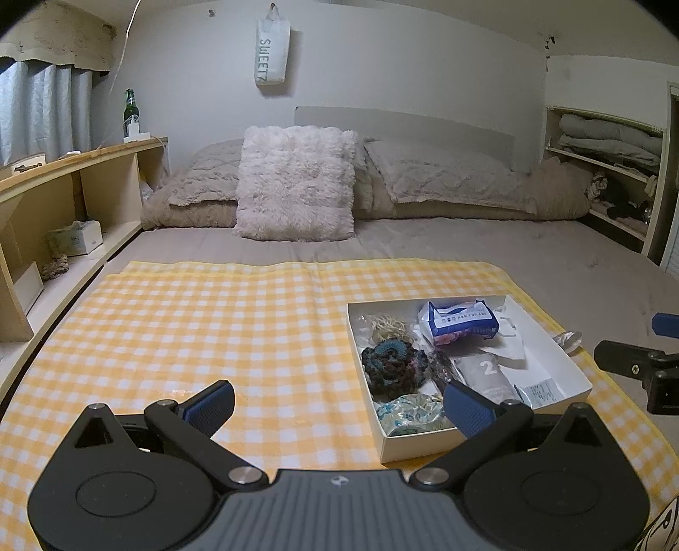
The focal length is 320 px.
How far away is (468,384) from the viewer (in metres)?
0.405

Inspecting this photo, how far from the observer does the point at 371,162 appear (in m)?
1.141

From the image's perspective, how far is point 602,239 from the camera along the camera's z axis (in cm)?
105.2

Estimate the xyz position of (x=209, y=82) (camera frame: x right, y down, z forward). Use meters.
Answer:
(-0.541, -0.941, 0.979)

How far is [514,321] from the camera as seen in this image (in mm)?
519

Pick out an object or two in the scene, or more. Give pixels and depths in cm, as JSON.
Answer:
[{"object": "green bottle", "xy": [130, 108], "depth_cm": 89.8}, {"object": "shallow white box", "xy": [571, 365], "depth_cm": 37.3}, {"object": "fluffy white cushion", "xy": [295, 182], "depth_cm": 84.0}, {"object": "blue tissue pack", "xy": [458, 324], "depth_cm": 45.1}, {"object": "patterned teal pouch", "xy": [410, 413], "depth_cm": 32.5}, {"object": "dark crocheted scrunchie", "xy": [393, 367], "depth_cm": 37.6}]

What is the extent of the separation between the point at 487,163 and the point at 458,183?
0.304 meters

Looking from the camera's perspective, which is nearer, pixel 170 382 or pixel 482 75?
pixel 170 382

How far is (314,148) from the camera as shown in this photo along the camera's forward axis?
2.754 feet

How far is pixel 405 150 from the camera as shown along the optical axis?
1.142 metres

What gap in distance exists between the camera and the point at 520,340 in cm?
48.1

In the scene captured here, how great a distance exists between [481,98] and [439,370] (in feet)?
4.883

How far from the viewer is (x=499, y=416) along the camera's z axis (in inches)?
3.58

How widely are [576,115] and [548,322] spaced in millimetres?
1445

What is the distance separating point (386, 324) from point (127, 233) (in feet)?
2.788

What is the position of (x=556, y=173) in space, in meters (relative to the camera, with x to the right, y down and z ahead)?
(1.105, -0.695, 1.224)

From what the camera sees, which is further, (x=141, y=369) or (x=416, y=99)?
(x=416, y=99)

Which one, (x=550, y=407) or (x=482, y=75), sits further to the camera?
(x=482, y=75)
